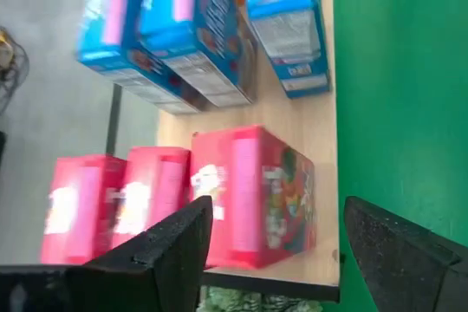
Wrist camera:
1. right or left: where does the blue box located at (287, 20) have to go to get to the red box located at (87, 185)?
left
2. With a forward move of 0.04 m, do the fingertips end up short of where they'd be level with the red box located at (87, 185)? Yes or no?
yes
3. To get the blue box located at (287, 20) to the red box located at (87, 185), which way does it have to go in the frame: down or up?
down
